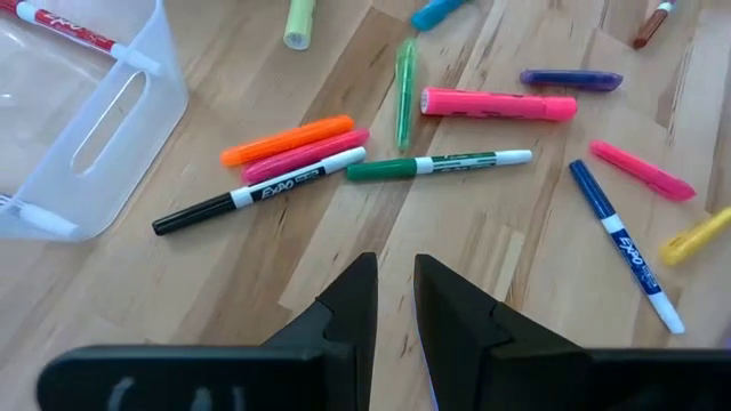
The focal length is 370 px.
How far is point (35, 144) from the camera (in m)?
0.220
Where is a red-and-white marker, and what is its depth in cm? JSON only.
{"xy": [89, 35], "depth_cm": 23.3}
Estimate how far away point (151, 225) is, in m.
0.220
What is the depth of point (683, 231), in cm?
28.2
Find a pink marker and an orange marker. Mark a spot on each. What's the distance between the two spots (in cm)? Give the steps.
Pink marker: pixel (446, 102), depth ≈ 26.0 cm
Orange marker: pixel (334, 126), depth ≈ 24.8 cm
Gap across the image ≈ 8.0 cm
Depth gap = 26.0 - 24.8 = 1.2 cm
Total distance = √(gap across the image² + depth gap²) = √(8.0² + 1.2²) = 8.1 cm
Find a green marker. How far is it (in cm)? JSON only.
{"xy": [404, 167], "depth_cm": 24.8}
